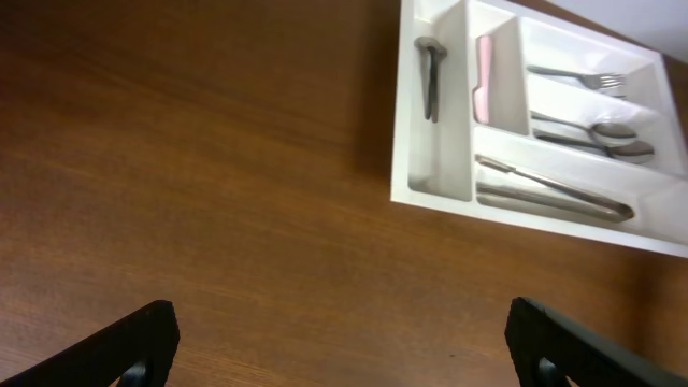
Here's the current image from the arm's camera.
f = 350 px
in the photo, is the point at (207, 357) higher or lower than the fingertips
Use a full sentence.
In the photo, the point at (207, 357) appears lower than the fingertips.
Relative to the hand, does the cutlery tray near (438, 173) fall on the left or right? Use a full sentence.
The lateral correction needed for the cutlery tray near (438, 173) is to the right.
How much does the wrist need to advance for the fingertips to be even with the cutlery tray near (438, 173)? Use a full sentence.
To be level with the cutlery tray near (438, 173), the gripper must still advance 31.2 centimetres.
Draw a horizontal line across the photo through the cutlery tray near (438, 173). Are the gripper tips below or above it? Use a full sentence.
In the photo, the gripper tips are below the cutlery tray near (438, 173).
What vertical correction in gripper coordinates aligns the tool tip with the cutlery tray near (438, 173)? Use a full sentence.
The up/down offset of the cutlery tray near (438, 173) from the tool axis, in the tool frame, is 8.8 centimetres down.
